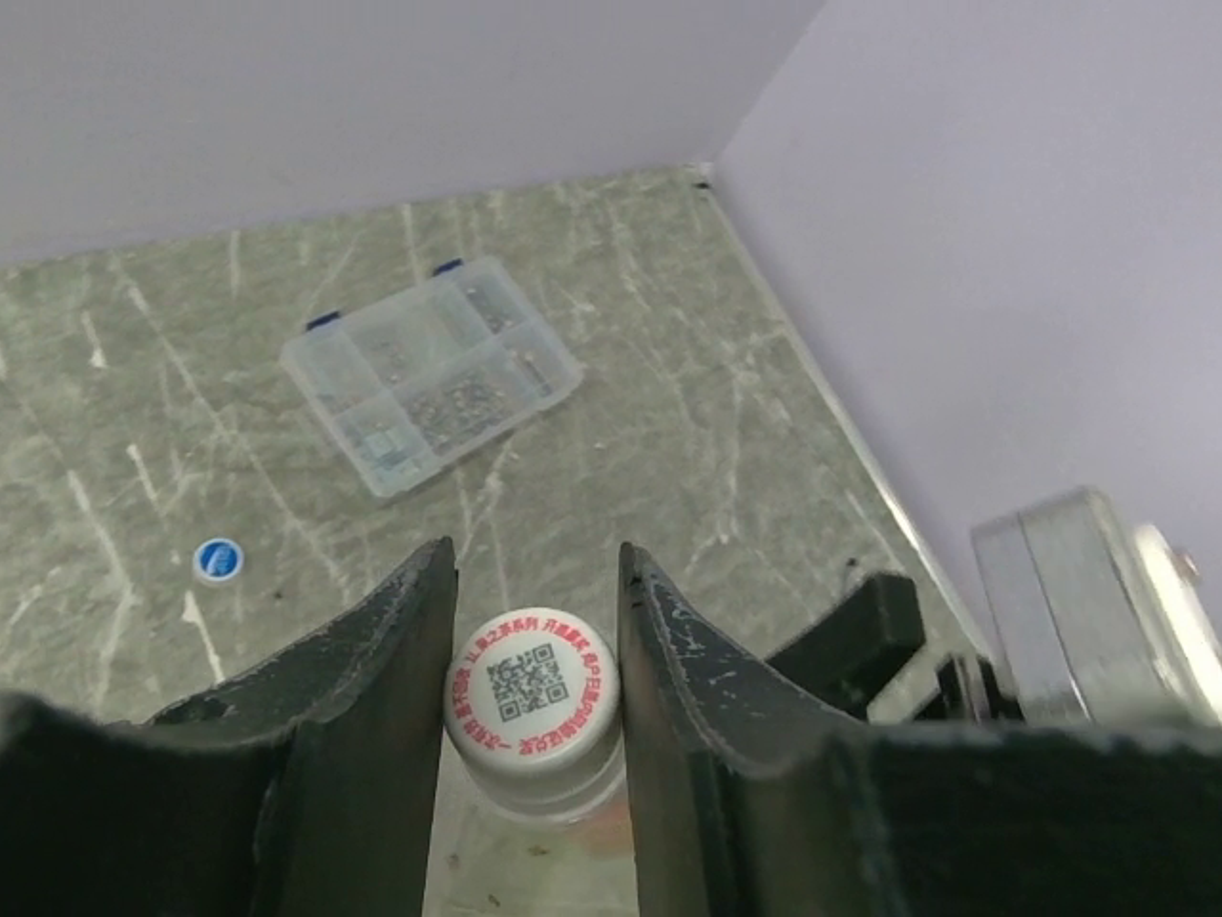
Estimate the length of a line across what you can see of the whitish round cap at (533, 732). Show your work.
Actual span ≈ 3.4 cm
Opposite edges: (527, 608), (538, 822)
Span in the image = √((538 − 527)² + (822 − 608)²) = 214 px
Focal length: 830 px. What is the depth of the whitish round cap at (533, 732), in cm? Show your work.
Depth = focal length × actual span ÷ span in the image = 830 × 3.4 ÷ 214 = 13.2 cm
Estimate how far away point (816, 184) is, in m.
0.828
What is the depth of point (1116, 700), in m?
0.125
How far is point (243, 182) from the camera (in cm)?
62.5
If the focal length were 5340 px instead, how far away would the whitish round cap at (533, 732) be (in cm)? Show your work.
Depth = focal length × actual span ÷ span in the image = 5340 × 3.4 ÷ 214 = 84.8 cm
